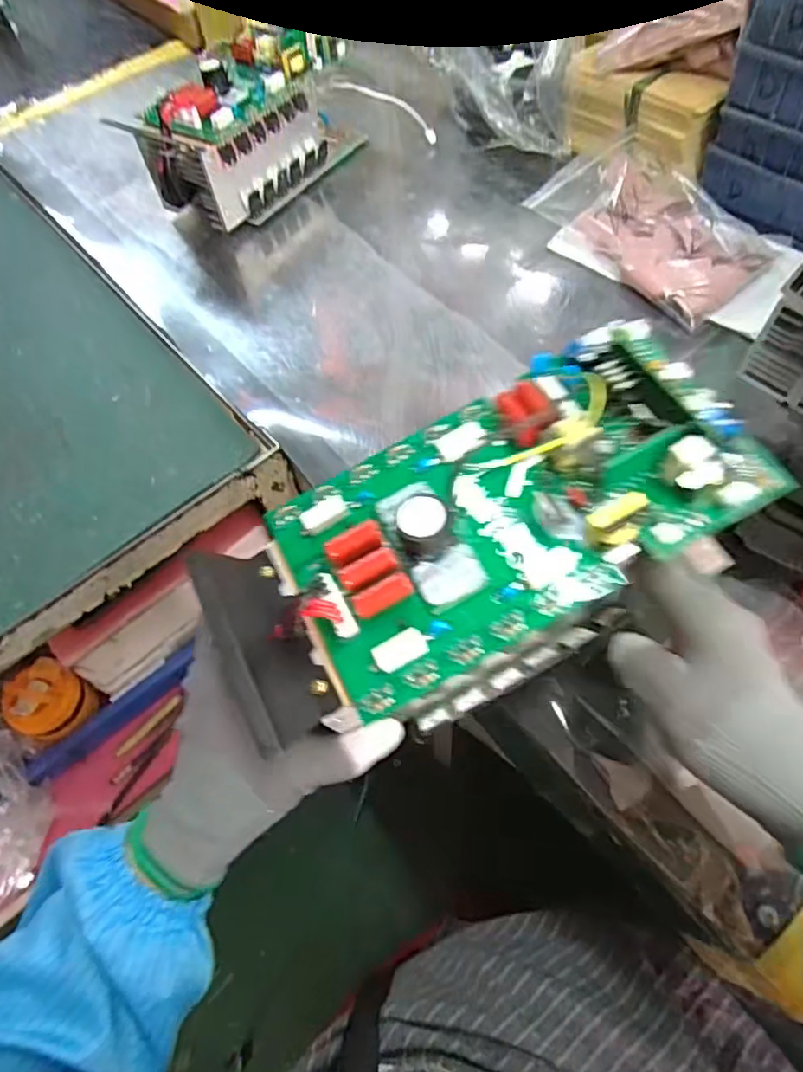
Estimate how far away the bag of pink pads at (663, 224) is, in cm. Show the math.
Edges: (556, 171), (767, 321)
Actual span ≈ 25.8 cm
Apparent span = √((767 - 556)² + (321 - 171)²) = 259 px
Focal length ≈ 620 px
Distance = focal length · actual span / apparent span = 620 · 25.8 / 259 = 61.8 cm
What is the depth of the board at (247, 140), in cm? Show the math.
Edges: (151, 181), (314, 71)
Actual span ≈ 21.3 cm
Apparent span = √((314 - 151)² + (181 - 71)²) = 197 px
Distance = focal length · actual span / apparent span = 620 · 21.3 / 197 = 67.0 cm
